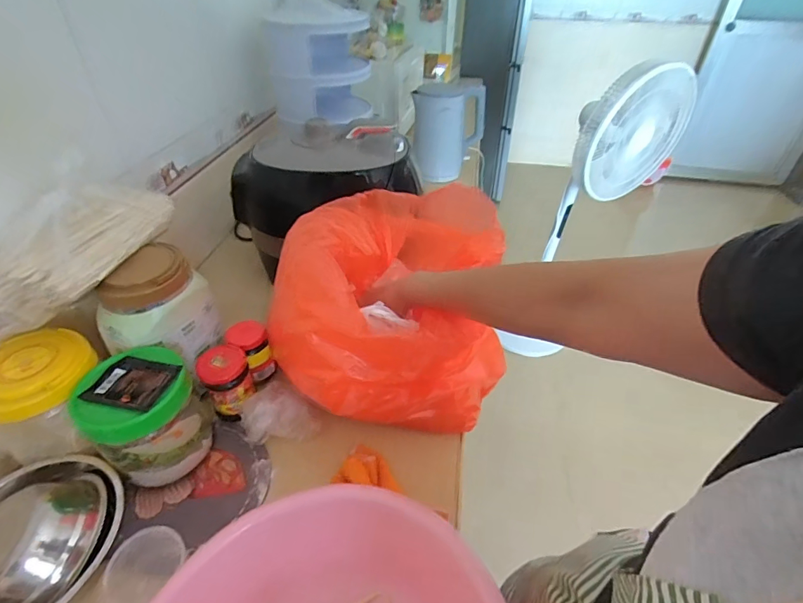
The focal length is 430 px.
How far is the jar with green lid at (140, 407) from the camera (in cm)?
53.3
